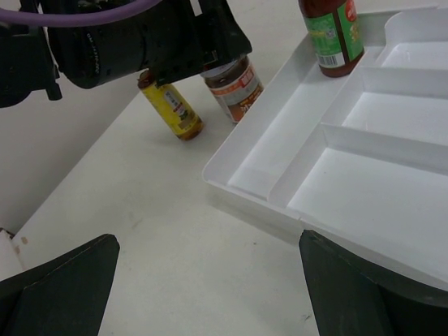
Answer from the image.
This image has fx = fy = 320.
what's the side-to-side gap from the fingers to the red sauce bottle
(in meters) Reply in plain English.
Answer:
Measured left/right from the fingertips, the red sauce bottle sits 0.125 m to the right.
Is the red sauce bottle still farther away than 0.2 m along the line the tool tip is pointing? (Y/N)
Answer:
Y
